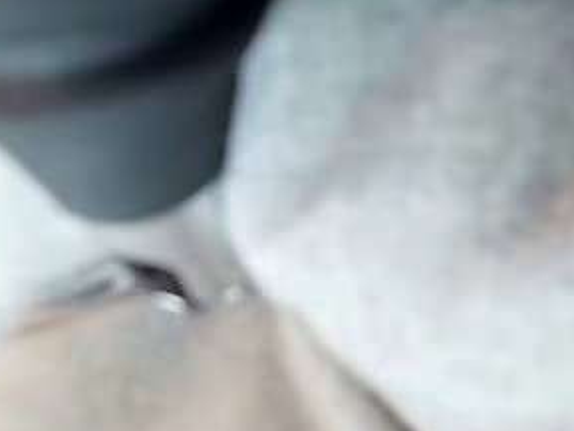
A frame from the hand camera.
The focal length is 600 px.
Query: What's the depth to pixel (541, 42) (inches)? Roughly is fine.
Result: roughly 3 inches
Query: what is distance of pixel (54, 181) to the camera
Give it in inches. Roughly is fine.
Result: roughly 3 inches
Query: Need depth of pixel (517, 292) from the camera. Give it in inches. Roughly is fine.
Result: roughly 3 inches
